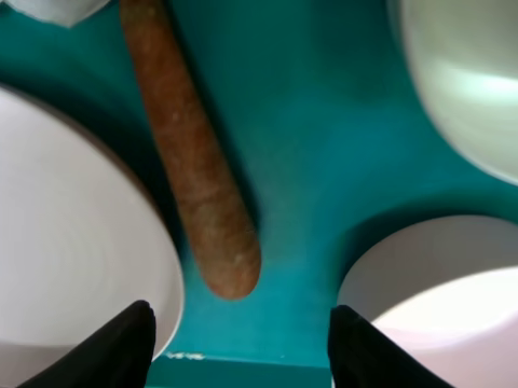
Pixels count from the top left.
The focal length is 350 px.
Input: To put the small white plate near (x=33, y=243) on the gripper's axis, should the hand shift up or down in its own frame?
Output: down
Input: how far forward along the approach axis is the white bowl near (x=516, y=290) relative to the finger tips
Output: 6.2 centimetres
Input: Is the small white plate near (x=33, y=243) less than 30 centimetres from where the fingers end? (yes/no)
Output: yes
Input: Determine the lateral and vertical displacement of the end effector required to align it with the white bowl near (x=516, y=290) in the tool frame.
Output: right: 13.6 centimetres / down: 4.5 centimetres
